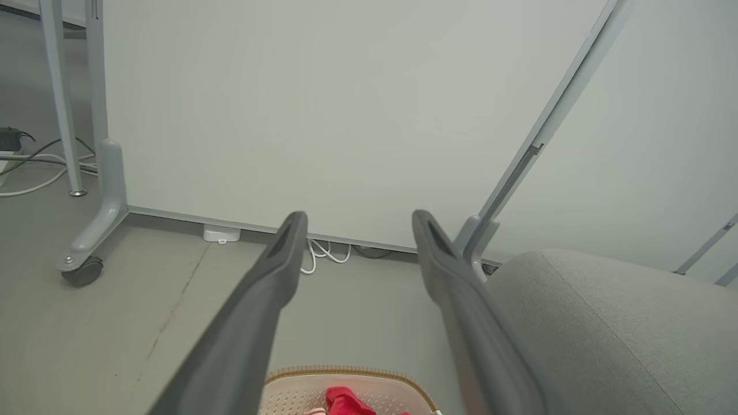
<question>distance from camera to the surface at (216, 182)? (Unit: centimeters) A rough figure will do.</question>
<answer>68 cm</answer>
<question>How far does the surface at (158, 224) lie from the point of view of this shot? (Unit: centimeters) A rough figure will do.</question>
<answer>76 cm</answer>
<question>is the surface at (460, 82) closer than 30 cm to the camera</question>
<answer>No</answer>
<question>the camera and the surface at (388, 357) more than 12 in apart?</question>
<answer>Yes</answer>
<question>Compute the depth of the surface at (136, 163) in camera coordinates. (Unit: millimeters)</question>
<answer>626 mm</answer>
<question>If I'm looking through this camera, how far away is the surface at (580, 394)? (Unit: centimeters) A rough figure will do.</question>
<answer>41 cm</answer>
